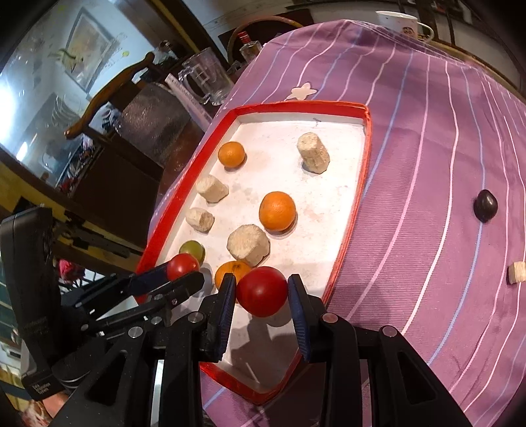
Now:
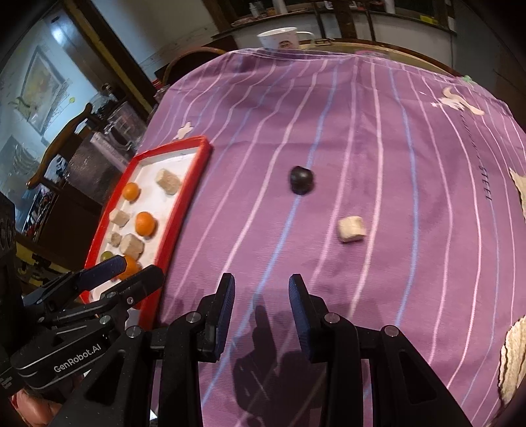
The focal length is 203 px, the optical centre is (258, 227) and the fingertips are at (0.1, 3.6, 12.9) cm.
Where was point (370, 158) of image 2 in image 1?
[520, 198]
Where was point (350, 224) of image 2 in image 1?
[522, 271]
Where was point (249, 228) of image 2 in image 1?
[442, 252]
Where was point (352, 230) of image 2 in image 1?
[522, 276]
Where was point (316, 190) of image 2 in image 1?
[492, 221]
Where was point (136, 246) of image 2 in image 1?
[264, 247]
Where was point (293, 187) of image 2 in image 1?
[476, 210]
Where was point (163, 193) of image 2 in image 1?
[298, 167]
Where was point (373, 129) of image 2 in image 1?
[515, 165]
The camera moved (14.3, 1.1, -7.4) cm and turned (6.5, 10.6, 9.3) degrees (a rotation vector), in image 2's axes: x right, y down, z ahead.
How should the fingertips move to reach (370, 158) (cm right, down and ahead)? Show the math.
Same point in image 1: (520, 198)
Lens distortion: too large to triangulate
Depth by eye ≈ 20.0 cm
Right of the camera ≈ 13.0 cm
Down from the camera ≈ -8.0 cm
Offset = (right, down, depth) − fingertips = (13.0, -8.0, 20.0) − (0.1, 3.6, 12.9) = (12.9, -11.6, 7.1) cm
Between the fingers? no
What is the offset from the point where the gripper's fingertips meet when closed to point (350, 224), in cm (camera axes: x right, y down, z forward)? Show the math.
Same point in image 1: (522, 271)
Lens distortion: too large to triangulate
Depth by eye ≈ 15.9 cm
Right of the camera ≈ 7.7 cm
Down from the camera ≈ -0.2 cm
Offset = (right, down, depth) − fingertips = (7.7, -0.2, 15.9) − (0.1, 3.6, 12.9) = (7.6, -3.8, 3.0) cm
Between the fingers? no
